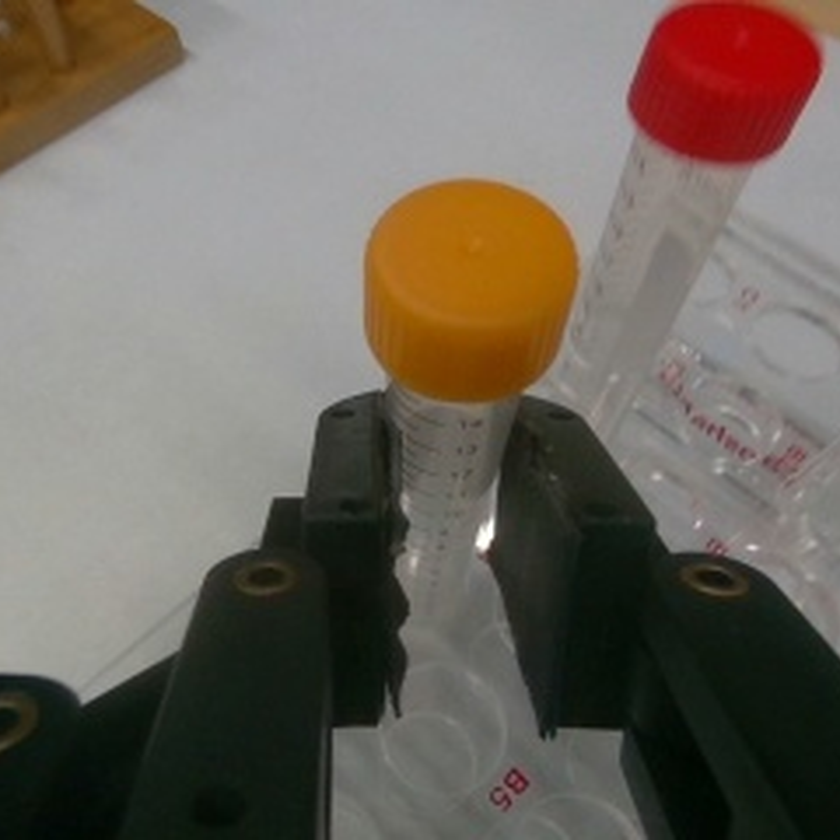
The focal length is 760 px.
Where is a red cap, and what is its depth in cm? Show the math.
Position in the image: (729, 64)
Edge pixels: (649, 49), (797, 112)
Size in the image = √((797 − 649)² + (112 − 49)²) = 161 px
Actual size ≈ 1.9 cm
Distance from the camera = focal length × actual size / size in the image = 760 × 1.9 / 161 = 9.0 cm
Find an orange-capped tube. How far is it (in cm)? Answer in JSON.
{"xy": [470, 253], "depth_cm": 6.0}
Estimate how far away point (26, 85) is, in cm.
26.7
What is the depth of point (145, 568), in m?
0.190
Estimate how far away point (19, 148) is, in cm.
26.5
